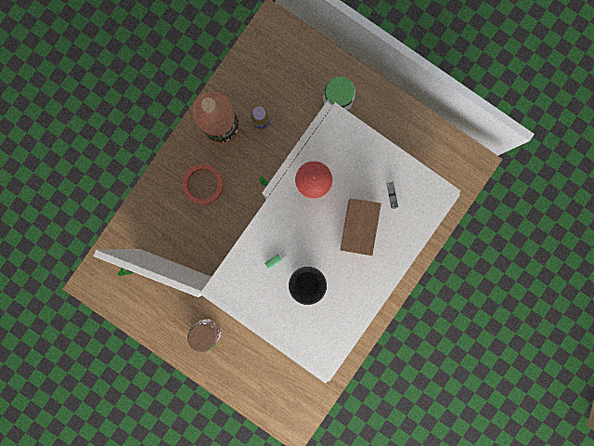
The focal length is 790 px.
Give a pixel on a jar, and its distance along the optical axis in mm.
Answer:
(203, 335), 1839 mm

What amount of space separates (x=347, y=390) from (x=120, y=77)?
1.413 m

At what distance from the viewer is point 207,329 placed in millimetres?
1839

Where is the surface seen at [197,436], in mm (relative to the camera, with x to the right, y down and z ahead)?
(-361, 771, 2851)

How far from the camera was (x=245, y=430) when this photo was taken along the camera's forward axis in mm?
2852

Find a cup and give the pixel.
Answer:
[307,285]

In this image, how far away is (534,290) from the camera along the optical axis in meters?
2.869

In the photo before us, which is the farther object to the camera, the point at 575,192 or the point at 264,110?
the point at 575,192

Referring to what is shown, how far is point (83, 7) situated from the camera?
9.517 ft

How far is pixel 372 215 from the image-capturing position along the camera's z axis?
145.9 centimetres

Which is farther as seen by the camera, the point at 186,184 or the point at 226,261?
the point at 186,184

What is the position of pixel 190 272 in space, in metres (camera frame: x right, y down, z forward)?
(-0.248, 0.116, 1.834)

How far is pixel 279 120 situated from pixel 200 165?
8.96 inches

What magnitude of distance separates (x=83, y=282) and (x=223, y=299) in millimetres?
588

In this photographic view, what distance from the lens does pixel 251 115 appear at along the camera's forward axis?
1877 mm

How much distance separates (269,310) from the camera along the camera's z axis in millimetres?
1515

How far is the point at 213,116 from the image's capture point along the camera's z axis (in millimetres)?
1693

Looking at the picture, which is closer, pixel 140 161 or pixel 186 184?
pixel 186 184

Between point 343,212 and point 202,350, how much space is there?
546mm
